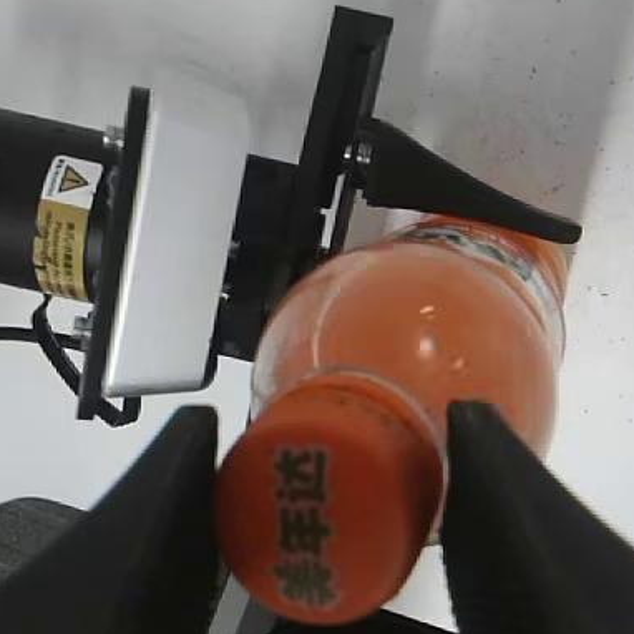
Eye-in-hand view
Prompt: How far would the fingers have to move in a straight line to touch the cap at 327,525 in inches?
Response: ~0.7 inches

